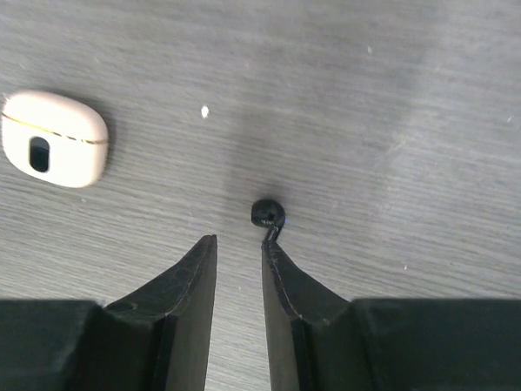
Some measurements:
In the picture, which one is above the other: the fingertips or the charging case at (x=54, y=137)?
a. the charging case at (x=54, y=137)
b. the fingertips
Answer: a
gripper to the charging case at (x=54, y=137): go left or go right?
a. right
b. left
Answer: b
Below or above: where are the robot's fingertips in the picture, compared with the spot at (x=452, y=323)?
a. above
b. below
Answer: a
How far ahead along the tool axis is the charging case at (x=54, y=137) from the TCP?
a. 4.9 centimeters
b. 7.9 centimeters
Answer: a
